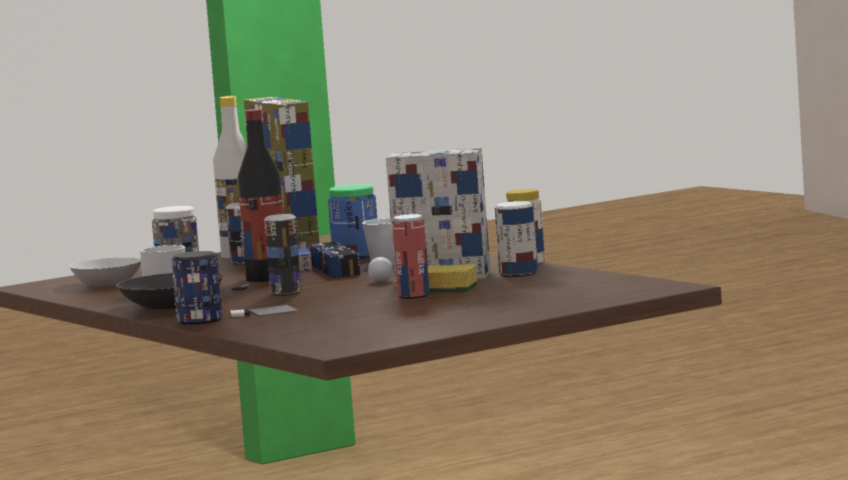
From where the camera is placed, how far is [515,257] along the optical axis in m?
4.555

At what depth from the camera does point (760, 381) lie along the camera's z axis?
6903mm

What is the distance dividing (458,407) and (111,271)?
2210mm

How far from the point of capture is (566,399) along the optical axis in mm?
6859

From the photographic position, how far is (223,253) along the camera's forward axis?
5.074 metres

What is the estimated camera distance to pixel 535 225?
4.658 m

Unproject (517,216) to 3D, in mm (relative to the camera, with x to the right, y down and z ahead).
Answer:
(158, -40, 4545)

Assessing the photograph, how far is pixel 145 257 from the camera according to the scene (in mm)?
4671

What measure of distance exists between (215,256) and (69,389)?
3289 millimetres

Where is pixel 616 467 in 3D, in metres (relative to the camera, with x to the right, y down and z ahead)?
(0.434, 0.513, 6.052)

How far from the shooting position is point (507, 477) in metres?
6.034

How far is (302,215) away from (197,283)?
740mm

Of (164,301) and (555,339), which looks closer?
(164,301)

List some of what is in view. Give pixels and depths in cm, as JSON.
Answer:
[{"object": "bowl", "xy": [106, 270], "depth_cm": 477.7}, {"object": "tile", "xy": [273, 310], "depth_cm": 438.7}]

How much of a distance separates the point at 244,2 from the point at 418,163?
5.820 ft

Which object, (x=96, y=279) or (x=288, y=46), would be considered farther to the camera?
(x=288, y=46)

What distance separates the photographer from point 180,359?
7.869 metres
